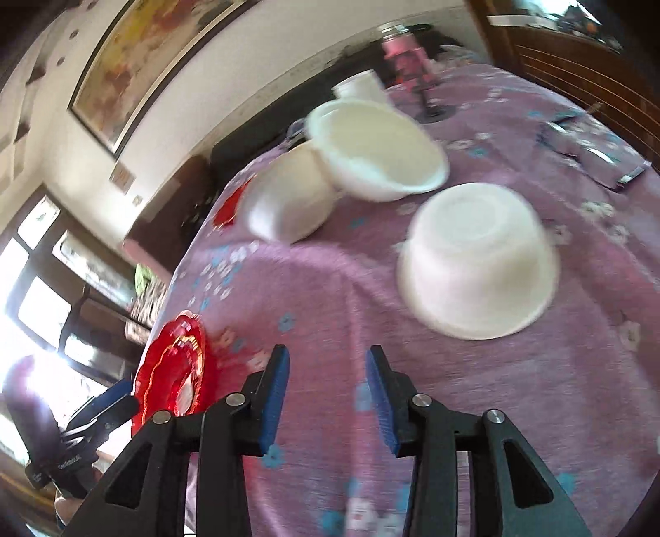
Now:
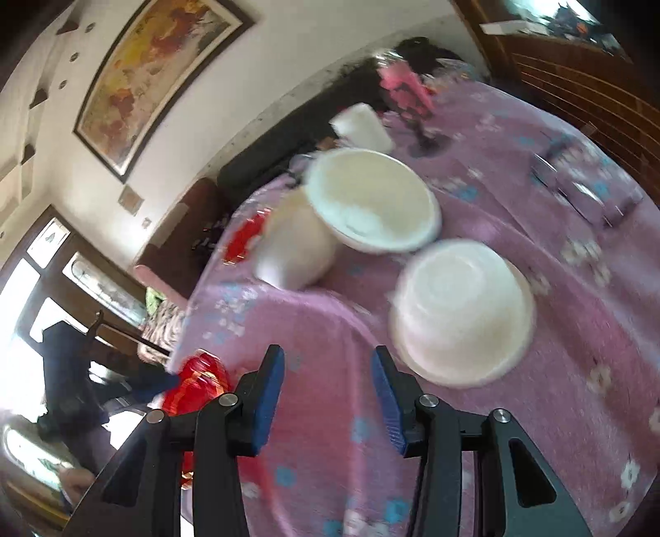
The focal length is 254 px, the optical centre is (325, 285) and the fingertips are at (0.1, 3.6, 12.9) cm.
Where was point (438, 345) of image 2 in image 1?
[454, 294]
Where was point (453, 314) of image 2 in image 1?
[470, 260]
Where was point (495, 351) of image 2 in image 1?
[518, 300]
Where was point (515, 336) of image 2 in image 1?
[539, 285]
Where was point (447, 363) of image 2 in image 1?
[464, 313]
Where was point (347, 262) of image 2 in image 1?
[348, 216]
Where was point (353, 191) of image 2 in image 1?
[358, 138]
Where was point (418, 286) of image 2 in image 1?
[431, 229]
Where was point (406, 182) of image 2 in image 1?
[415, 134]
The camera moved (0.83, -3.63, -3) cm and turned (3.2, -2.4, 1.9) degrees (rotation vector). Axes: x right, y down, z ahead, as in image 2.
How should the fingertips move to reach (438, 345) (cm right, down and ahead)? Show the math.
Match in image 1: (454, 294)
Lens distortion: too large to triangulate
Depth by eye ≈ 16.5 cm
Right of the camera ≈ 8.1 cm
Down from the camera ≈ 4.3 cm
Offset = (right, down, depth) - fingertips = (8.1, 4.3, 16.5) - (0.1, 3.6, 12.9) = (8.0, 0.7, 3.6) cm
If I closed now, would that point be between the fingertips? no
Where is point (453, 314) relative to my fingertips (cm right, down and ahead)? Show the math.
Match in image 1: (470, 260)
Lens distortion: too large to triangulate
Depth by eye ≈ 15.7 cm
Right of the camera ≈ 8.8 cm
Down from the camera ≈ 2.0 cm
Offset = (right, down, depth) - fingertips = (8.8, 2.0, 15.7) - (0.1, 3.6, 12.9) = (8.7, -1.6, 2.8) cm
If I closed now, would that point be between the fingertips? no
